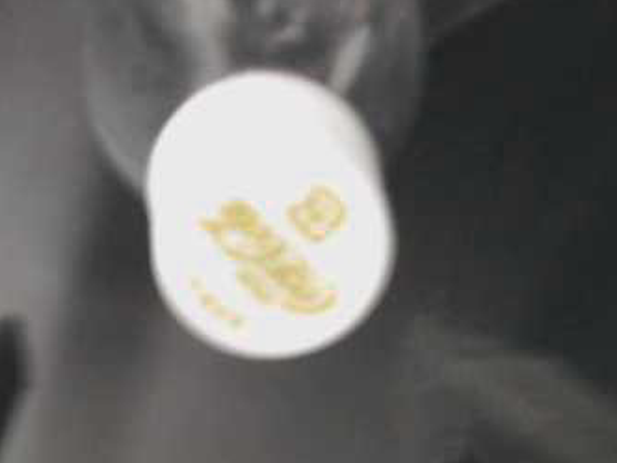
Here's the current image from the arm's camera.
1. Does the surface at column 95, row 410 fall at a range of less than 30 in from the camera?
yes
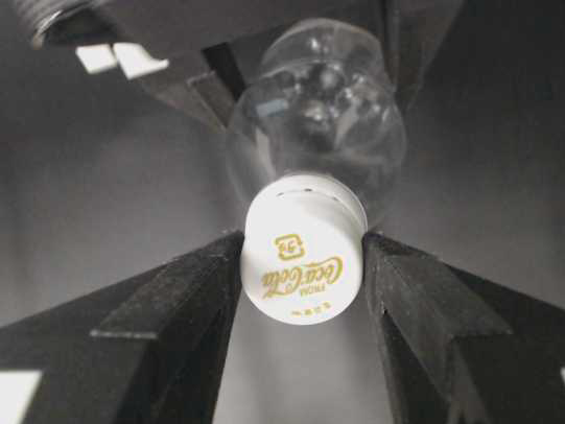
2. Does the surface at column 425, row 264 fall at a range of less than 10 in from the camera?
yes
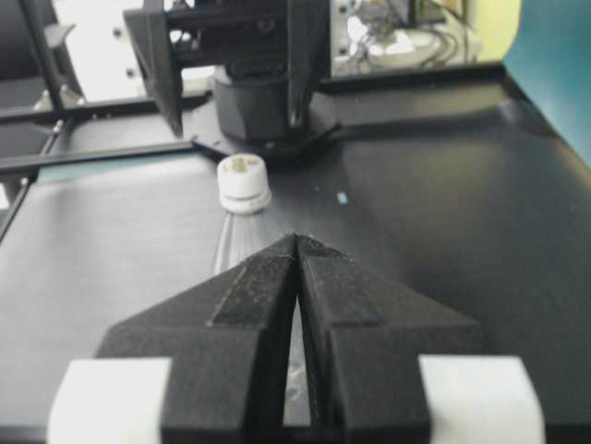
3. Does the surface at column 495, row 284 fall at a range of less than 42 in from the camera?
yes
